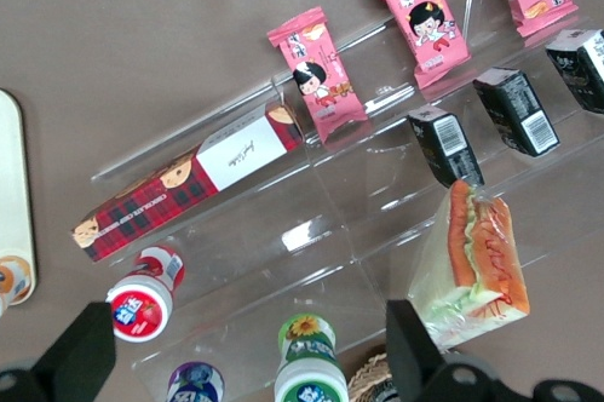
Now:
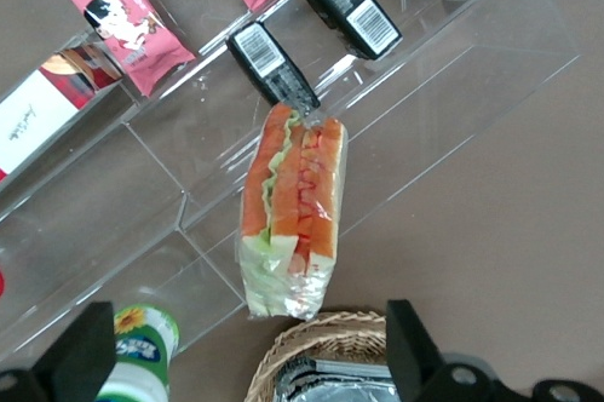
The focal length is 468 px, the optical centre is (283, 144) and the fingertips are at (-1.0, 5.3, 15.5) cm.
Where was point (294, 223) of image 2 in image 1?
[496, 282]
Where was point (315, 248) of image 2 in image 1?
[516, 305]
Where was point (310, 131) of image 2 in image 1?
[484, 207]
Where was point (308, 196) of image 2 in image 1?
[499, 262]
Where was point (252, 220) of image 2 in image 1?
[463, 274]
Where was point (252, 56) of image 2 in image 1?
[443, 139]
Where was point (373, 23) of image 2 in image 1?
[540, 129]
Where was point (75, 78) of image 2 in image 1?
[291, 127]
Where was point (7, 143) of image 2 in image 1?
[226, 167]
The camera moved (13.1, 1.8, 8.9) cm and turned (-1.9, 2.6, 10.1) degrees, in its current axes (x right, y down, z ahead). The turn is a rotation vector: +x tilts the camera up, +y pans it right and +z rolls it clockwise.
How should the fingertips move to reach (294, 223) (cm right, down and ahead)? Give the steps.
Same point in image 1: (496, 282)
Lens distortion: small
Without the rotation = (496, 282) rotated by (1.9, -2.6, -10.1) degrees = (488, 226)
Shift in x = 488 - 294 = 194 px
Pixels from centre = 488 - 283 = 205 px
Depth = (focal length * move right - pixels from centre * move ahead) / shift = (468 * 13.1 - 205 * 8.9) / 194 = (6130.8 - 1824.5) / 194 = 4306.3 / 194 = 22.2 cm
Right of the camera = (x - centre x) * depth / focal length = (294 - 283) * 22.2 / 468 = 0.5 cm
Down from the camera = (y - centre y) * depth / focal length = (223 - 144) * 22.2 / 468 = 3.7 cm
From the fingertips = (right, down, depth) - fingertips = (0.5, 3.7, 22.2) - (-1.0, 5.3, 15.5) = (1.5, -1.6, 6.7) cm
If I closed now, would that point be between the fingertips? no
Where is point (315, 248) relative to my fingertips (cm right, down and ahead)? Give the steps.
Same point in image 1: (516, 305)
Lens distortion: small
Without the rotation = (516, 305) rotated by (1.9, -2.6, -10.1) degrees = (510, 245)
Shift in x = 510 - 315 = 195 px
Pixels from centre = 510 - 283 = 227 px
Depth = (focal length * move right - pixels from centre * move ahead) / shift = (468 * 13.1 - 227 * 8.9) / 195 = (6130.8 - 2020.3) / 195 = 4110.5 / 195 = 21.1 cm
Right of the camera = (x - centre x) * depth / focal length = (315 - 283) * 21.1 / 468 = 1.4 cm
Down from the camera = (y - centre y) * depth / focal length = (248 - 144) * 21.1 / 468 = 4.7 cm
From the fingertips = (right, down, depth) - fingertips = (1.4, 4.7, 21.1) - (-1.0, 5.3, 15.5) = (2.4, -0.6, 5.6) cm
If I closed now, would that point be between the fingertips? no
